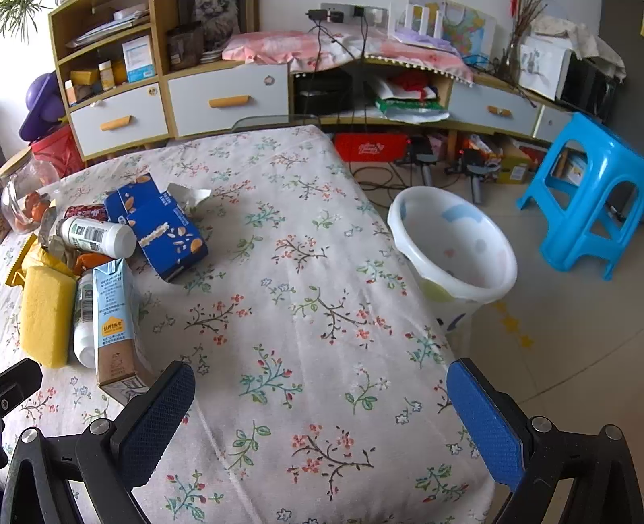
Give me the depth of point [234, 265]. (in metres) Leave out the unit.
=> 0.284
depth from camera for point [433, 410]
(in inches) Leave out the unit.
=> 7.4
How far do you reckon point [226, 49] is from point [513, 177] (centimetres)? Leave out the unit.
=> 127.7
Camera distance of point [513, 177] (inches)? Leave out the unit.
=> 40.4
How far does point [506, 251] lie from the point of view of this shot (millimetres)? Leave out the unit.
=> 345
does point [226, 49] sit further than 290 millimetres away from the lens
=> Yep
